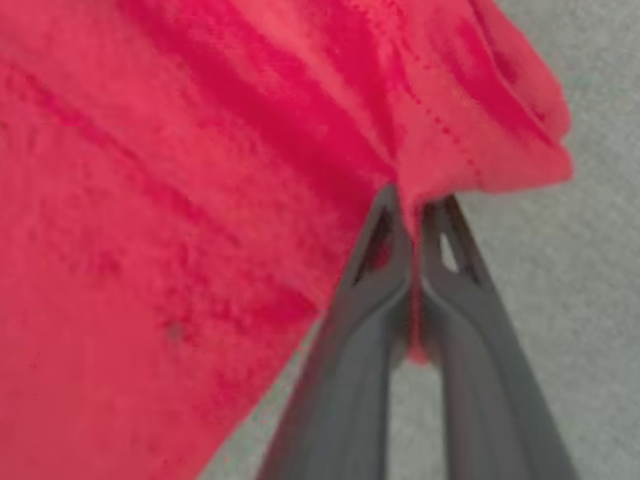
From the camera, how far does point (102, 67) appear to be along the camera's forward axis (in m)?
0.144

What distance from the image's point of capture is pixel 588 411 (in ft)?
0.535

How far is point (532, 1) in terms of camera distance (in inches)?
5.54

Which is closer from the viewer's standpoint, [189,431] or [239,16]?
[239,16]

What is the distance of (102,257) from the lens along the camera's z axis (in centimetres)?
15.4

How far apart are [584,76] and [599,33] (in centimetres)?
1.3

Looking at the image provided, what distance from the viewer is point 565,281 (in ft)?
0.508

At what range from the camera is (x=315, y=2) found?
133 millimetres

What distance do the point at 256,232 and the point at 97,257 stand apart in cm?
4.1

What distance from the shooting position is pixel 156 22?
0.141 meters

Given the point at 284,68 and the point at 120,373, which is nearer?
the point at 284,68

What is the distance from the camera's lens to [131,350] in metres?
0.159

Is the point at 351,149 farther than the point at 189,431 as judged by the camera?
No

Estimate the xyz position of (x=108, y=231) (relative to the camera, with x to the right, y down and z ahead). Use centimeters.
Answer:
(-5.4, -0.3, 15.3)

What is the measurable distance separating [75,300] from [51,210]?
24 millimetres

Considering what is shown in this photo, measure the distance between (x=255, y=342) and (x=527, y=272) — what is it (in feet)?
0.254

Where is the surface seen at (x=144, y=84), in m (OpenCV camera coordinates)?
(-0.044, -0.040, 0.145)

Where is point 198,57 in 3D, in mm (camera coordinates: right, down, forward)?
(-31, -46, 143)

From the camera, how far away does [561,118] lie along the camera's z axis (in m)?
0.140

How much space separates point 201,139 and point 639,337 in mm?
137

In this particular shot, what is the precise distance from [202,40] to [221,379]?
8.9 cm
